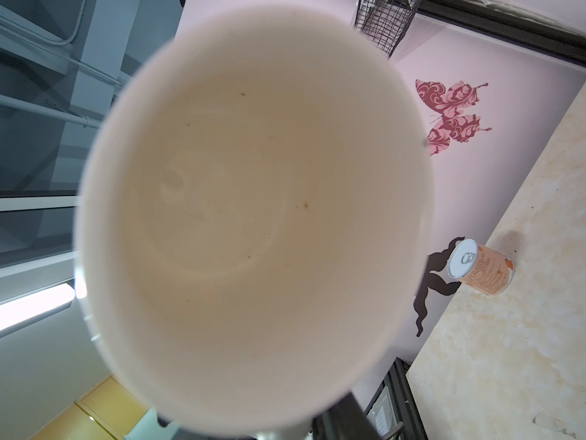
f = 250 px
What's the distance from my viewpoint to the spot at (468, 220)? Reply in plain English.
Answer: 0.610 m.
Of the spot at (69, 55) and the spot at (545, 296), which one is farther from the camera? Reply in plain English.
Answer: The farther one is the spot at (69, 55).
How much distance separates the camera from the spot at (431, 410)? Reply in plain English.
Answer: 0.486 m, roughly.
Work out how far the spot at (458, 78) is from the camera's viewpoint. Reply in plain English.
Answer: Looks like 0.582 m.
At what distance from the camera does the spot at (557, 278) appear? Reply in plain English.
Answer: Looks like 0.376 m.
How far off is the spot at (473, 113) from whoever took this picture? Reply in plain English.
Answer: Roughly 0.584 m from the viewpoint.
